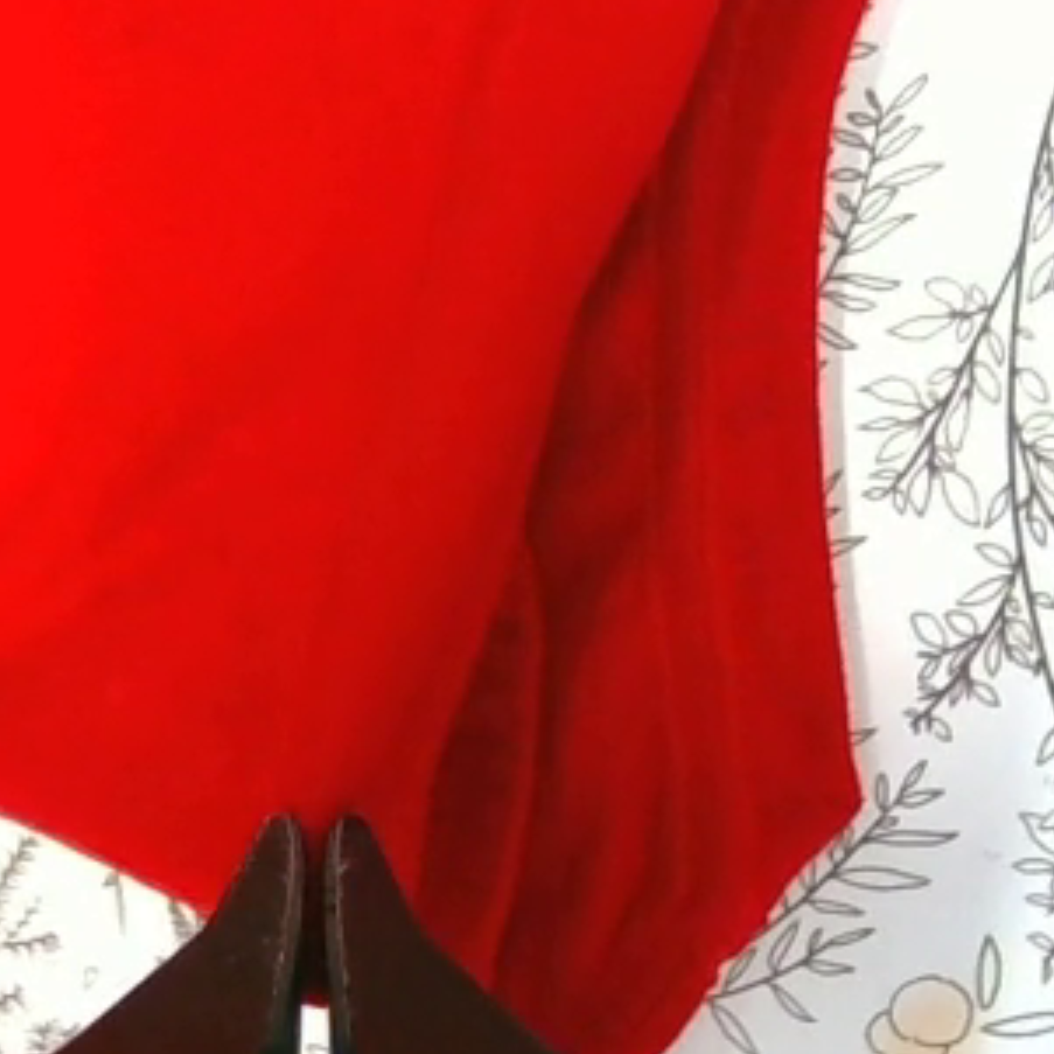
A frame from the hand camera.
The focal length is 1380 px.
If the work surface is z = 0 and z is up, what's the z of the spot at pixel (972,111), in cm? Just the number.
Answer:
0.0
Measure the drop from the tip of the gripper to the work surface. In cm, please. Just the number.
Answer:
4.5
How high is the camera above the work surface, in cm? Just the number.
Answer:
17.4
